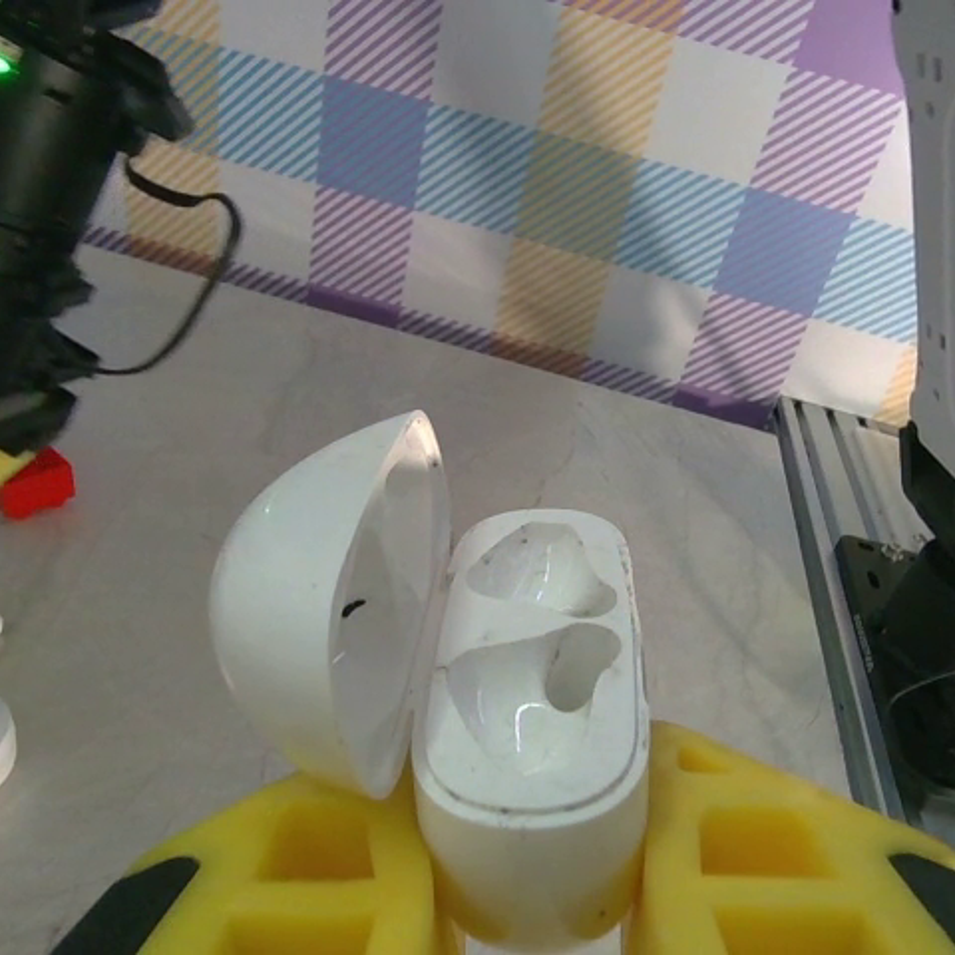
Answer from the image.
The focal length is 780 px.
Which has the shorter real-world length, the case lid or the white charging case located at (367, 641)? Answer in JSON. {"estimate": "case lid"}
What should the robot do to move the white charging case located at (367, 641) to where the case lid located at (327, 615) is? Give the distances along the camera's left/right, up/down and forward/back. Give it in centimeters. Count right and up and forward as positive. Answer in JSON. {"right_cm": 0.0, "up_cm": 0.5, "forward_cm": -1.3}
